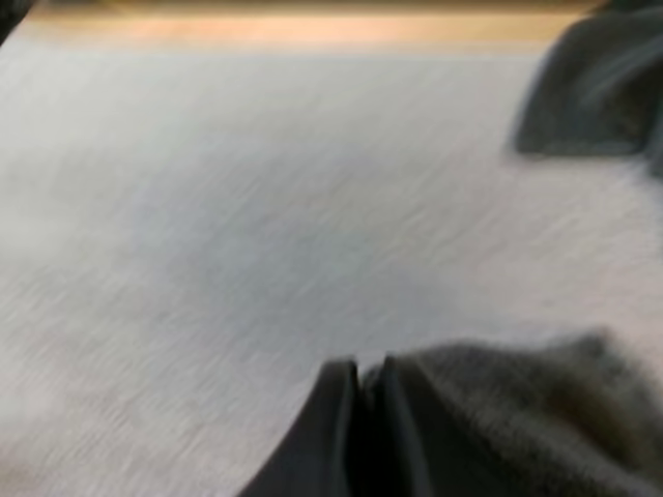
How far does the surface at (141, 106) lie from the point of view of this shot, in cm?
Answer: 70.4 cm
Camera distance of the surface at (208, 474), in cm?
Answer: 44.9 cm
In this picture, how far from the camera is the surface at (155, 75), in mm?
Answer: 723 mm
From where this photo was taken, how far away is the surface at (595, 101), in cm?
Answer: 46.5 cm
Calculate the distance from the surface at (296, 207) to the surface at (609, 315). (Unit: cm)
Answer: 27.2 cm
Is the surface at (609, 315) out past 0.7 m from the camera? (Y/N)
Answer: N
